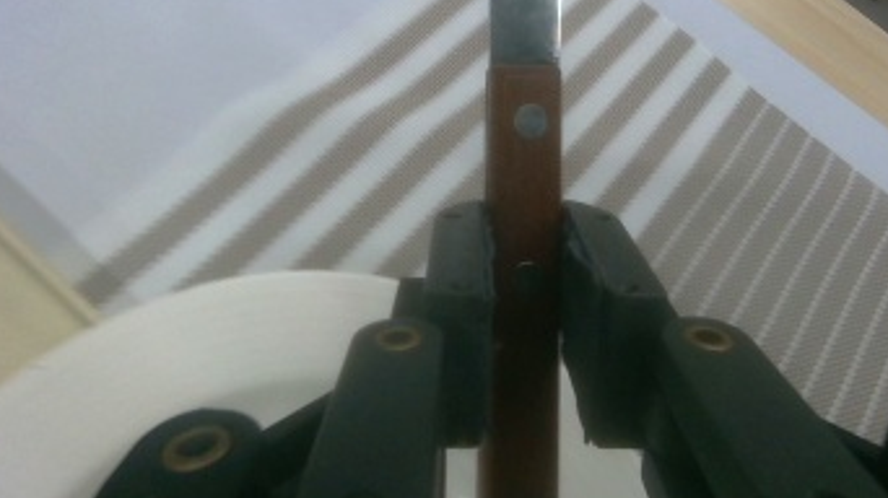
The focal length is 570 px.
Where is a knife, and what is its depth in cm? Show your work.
Pixel: (523, 172)
Endpoints: (486, 209), (561, 210)
Size in pixels = sqrt((561 - 486)**2 + (210 - 209)**2) = 75 px
True size ~ 1.2 cm
Distance from the camera = focal length * true size / size in pixels = 570 * 1.2 / 75 = 9.1 cm
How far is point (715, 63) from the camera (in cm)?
28.1
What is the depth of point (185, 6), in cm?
23.5
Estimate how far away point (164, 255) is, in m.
0.197
